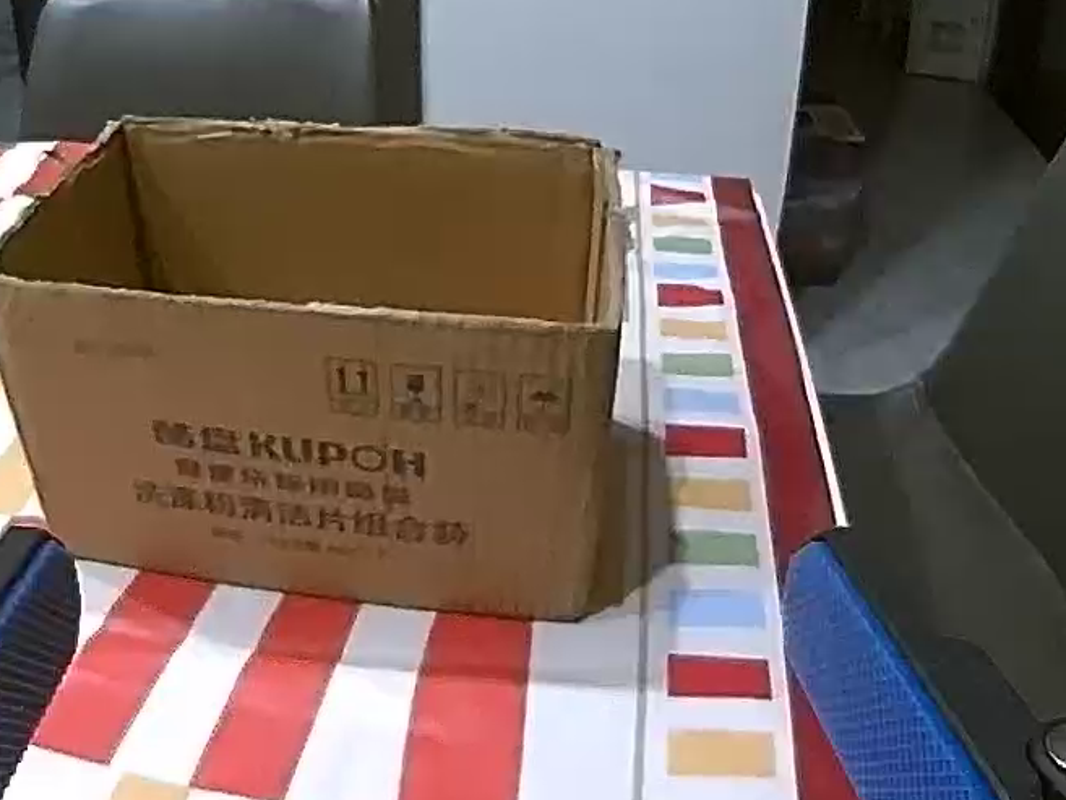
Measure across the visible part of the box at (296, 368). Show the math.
Physical span ~ 20.1 cm
Edge pixels: (282, 586), (312, 127)
Span in the image = sqrt((312 - 282)**2 + (586 - 127)**2) = 460 px
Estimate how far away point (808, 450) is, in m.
0.47
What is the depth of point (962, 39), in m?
3.17
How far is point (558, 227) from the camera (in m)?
0.45
